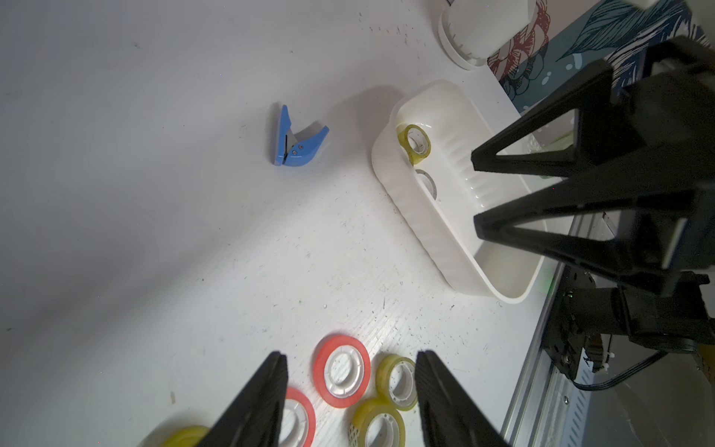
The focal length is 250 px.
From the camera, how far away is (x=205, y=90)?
244mm

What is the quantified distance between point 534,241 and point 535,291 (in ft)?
1.182

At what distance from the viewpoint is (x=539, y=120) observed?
0.464 ft

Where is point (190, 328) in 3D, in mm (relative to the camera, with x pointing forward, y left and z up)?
(192, 124, -79)

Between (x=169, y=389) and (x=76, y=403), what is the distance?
1.90 inches

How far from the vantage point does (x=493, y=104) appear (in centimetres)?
48.8

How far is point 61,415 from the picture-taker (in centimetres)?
15.3

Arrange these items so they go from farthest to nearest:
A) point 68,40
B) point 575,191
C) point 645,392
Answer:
point 645,392
point 68,40
point 575,191

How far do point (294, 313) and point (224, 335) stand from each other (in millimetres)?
57

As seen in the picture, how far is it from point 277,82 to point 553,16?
0.552 meters

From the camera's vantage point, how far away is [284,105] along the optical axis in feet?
0.830

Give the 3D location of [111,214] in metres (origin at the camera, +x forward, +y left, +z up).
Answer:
(0.188, 0.182, 0.003)

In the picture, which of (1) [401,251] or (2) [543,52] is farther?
(2) [543,52]

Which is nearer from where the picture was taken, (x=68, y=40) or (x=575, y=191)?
(x=575, y=191)

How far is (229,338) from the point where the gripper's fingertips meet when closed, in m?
0.150

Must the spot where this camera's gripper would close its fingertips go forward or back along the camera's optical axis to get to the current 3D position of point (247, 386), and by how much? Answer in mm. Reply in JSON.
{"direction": "back", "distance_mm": 19}

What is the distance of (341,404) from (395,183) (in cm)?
20.7

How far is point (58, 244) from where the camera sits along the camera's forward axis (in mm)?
171

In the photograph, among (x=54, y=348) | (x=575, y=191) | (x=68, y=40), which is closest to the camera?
(x=575, y=191)

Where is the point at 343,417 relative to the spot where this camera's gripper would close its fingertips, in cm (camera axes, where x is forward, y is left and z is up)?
(12.9, 0.9, -11.6)

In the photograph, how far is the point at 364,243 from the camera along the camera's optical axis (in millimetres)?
280

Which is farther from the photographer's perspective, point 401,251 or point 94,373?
point 401,251

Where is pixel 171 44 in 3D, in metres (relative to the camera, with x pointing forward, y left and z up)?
(0.241, 0.174, 0.156)

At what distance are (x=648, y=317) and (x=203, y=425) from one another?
1.651 ft

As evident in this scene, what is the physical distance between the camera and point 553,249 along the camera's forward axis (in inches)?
4.42

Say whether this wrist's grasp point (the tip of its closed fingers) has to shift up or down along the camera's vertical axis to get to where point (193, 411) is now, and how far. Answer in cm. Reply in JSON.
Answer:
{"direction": "down", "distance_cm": 7.9}

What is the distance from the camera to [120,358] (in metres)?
0.171
